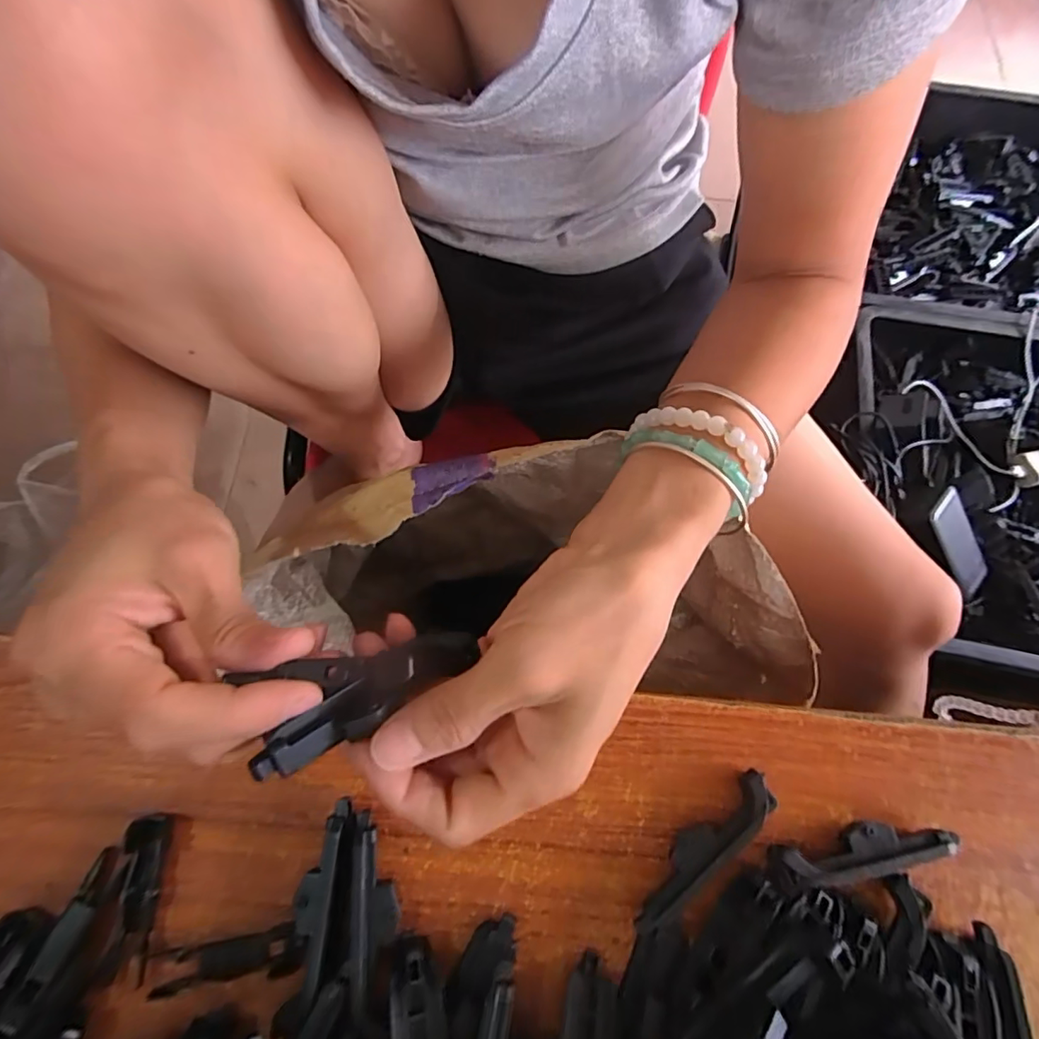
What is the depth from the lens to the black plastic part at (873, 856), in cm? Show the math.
Edge pixels: (769, 880), (950, 831)
Actual size parallel to the image plane ~ 7.7 cm
Size in pixels = sqrt((950 - 769)**2 + (880 - 831)**2) = 188 px
Focal length ~ 540 px
Distance = focal length * actual size / size in pixels = 540 * 7.7 / 188 = 22.1 cm
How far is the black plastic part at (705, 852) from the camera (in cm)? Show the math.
Edge pixels: (767, 784), (634, 922)
Actual size parallel to the image plane ~ 7.8 cm
Size in pixels = sqrt((767 - 634)**2 + (922 - 784)**2) = 192 px
Distance = focal length * actual size / size in pixels = 540 * 7.8 / 192 = 21.9 cm
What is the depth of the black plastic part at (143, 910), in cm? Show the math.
Edge pixels: (168, 814), (139, 987)
Actual size parallel to the image plane ~ 6.8 cm
Size in pixels = sqrt((168 - 139)**2 + (987 - 814)**2) = 175 px
Distance = focal length * actual size / size in pixels = 540 * 6.8 / 175 = 21.0 cm
